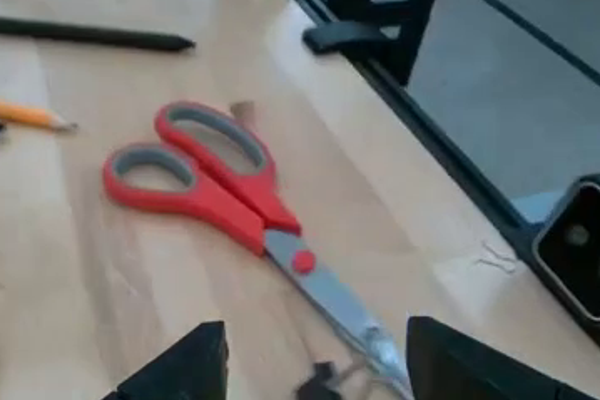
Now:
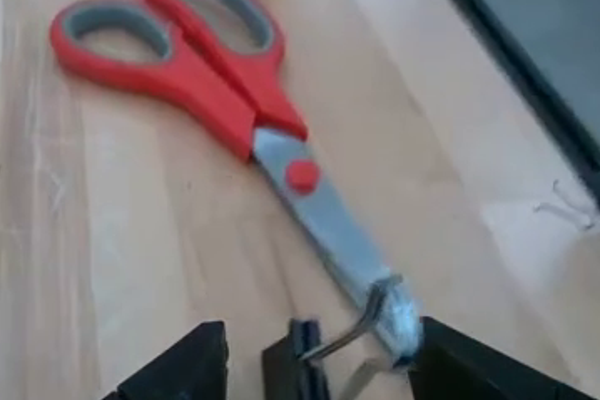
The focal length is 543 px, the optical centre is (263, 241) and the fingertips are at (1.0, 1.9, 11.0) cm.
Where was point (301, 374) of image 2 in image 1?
[326, 397]
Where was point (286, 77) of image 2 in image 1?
[280, 189]
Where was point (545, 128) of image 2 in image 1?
[473, 200]
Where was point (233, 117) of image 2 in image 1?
[247, 225]
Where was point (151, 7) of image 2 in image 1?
[172, 147]
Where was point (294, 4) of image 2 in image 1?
[274, 125]
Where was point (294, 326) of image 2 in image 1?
[316, 369]
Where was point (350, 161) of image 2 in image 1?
[336, 246]
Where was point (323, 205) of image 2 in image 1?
[320, 280]
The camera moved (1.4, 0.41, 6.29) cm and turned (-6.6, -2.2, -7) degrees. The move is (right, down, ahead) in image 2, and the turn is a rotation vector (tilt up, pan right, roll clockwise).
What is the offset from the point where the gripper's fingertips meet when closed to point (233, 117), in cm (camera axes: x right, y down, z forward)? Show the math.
Same point in image 1: (247, 225)
Lens distortion: small
Corrected for the turn = (247, 225) rotated by (6.6, 2.2, 7) degrees = (274, 161)
Disparity in y = 161 - 117 = 44 px
Pixels from centre = 161 - 241 = -80 px
Depth = (focal length × move down - pixels from centre × move ahead) / disparity = (543 × 0.41 - (-80) × 6.29) / 44 = (222.63 - (-503.2)) / 44 = 725.83 / 44 = 16.5 cm
Right of the camera = (x - centre x) × depth / focal length = (233 - 263) × 16.5 / 543 = -0.9 cm
Down from the camera = (y - centre y) × depth / focal length = (117 - 241) × 16.5 / 543 = -3.8 cm
Offset = (right, down, depth) - fingertips = (-0.9, -3.8, 16.5) - (1.0, 1.9, 11.0) = (-1.9, -5.7, 5.5) cm
Would the fingertips close on that exact spot? no
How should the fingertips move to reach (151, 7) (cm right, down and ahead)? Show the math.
Same point in image 1: (172, 147)
Lens distortion: small
Corrected for the turn = (172, 147) rotated by (6.6, 2.2, 7) degrees = (207, 72)
Disparity in y = 72 - 7 = 65 px
Pixels from centre = 72 - 241 = -169 px
Depth = (focal length × move down - pixels from centre × move ahead) / disparity = (543 × 0.41 - (-169) × 6.29) / 65 = (222.63 - (-1063.01)) / 65 = 1285.64 / 65 = 19.8 cm
Right of the camera = (x - centre x) × depth / focal length = (151 - 263) × 19.8 / 543 = -4.1 cm
Down from the camera = (y - centre y) × depth / focal length = (7 - 241) × 19.8 / 543 = -8.5 cm
Offset = (right, down, depth) - fingertips = (-4.1, -8.5, 19.8) - (1.0, 1.9, 11.0) = (-5.1, -10.4, 8.8) cm
Would the fingertips close on that exact spot? no
